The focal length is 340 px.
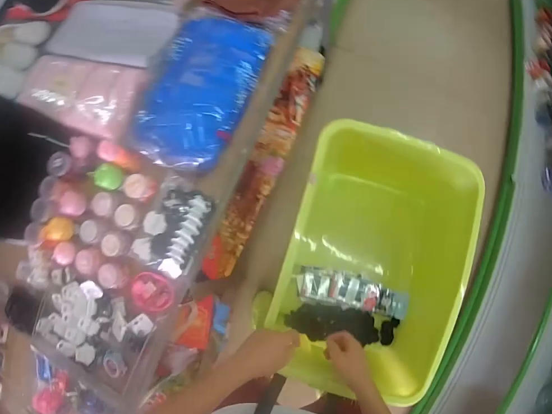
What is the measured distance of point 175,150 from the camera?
682mm

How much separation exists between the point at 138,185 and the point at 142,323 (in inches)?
11.75

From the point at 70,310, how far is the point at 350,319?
0.728 m

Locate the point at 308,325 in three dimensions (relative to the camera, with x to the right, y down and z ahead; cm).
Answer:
(9.6, 32.2, 89.8)

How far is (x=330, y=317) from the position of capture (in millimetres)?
908

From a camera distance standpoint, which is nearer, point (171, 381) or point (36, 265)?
point (36, 265)

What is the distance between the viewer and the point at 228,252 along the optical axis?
119.2cm

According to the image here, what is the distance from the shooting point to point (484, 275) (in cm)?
124.9

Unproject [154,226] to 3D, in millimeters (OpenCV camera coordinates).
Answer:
(-256, 41, 694)

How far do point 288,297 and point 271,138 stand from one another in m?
0.620

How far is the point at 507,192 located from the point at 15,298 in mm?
1818

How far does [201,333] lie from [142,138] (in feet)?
2.572

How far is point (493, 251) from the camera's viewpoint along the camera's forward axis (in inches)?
49.62

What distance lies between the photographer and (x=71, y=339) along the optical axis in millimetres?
652

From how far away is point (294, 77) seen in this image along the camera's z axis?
1292 millimetres

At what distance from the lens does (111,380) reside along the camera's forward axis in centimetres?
64.3

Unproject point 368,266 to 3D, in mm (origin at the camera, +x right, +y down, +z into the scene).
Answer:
(261, 162, 927)

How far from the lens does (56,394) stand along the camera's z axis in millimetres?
643

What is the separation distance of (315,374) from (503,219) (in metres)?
1.139
